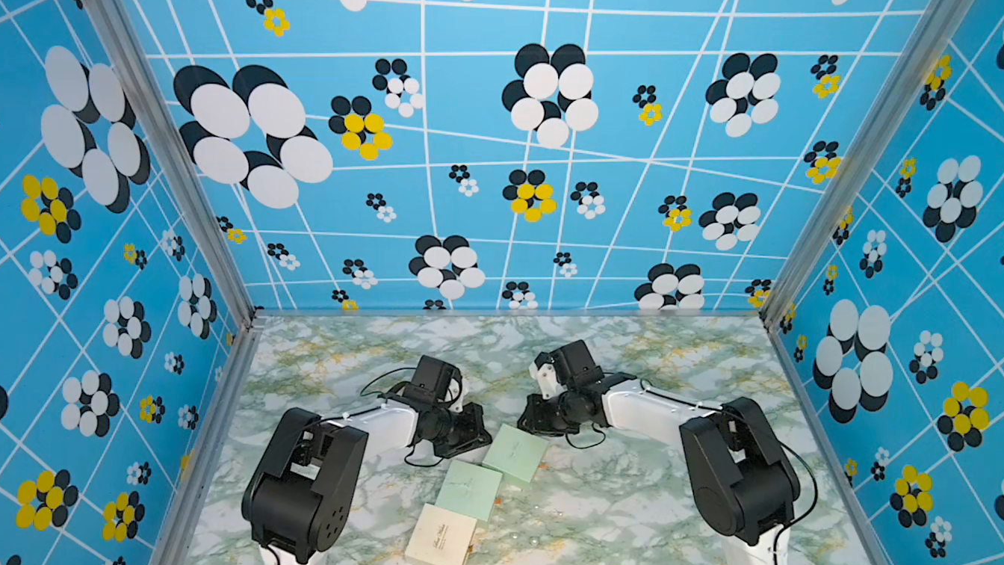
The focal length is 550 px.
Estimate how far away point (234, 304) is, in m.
1.220
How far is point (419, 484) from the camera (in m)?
0.966
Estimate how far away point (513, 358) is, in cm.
115.2
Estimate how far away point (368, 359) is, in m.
1.149
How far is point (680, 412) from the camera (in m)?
0.637
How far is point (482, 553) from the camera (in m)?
0.890
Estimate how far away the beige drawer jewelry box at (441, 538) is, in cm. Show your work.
Opposite edges: (413, 528), (469, 549)
Physical size ≈ 9.4 cm
Size in the image = √((469 - 413)² + (549 - 528)²) = 60 px
Distance = focal length × physical size / size in the image = 550 × 9.4 / 60 = 86.2 cm
